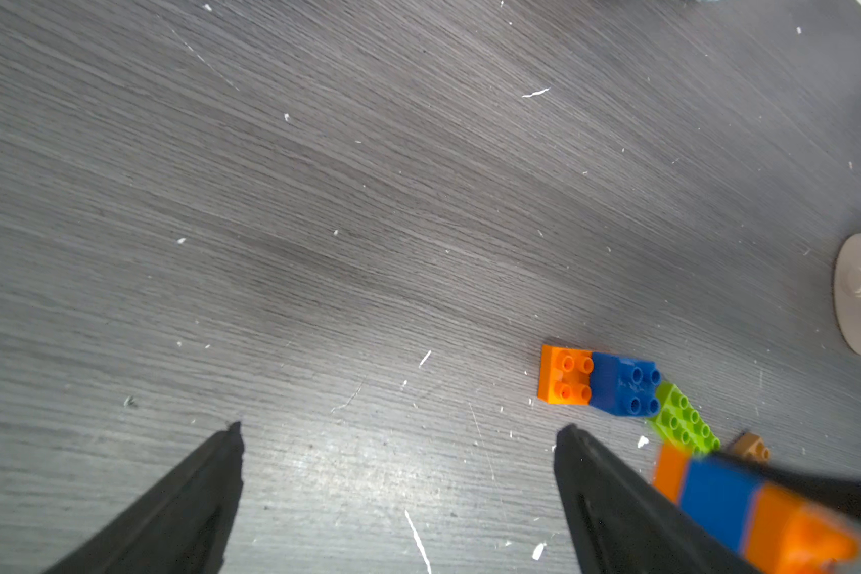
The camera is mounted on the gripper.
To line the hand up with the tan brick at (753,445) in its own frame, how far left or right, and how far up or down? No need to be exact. right by 29 centimetres; down by 16 centimetres
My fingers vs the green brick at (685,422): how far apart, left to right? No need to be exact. right by 21 centimetres
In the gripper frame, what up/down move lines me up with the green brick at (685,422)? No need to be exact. down by 12 centimetres
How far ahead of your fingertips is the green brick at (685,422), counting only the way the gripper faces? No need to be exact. approximately 11 centimetres
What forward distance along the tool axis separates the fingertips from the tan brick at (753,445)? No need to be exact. approximately 12 centimetres
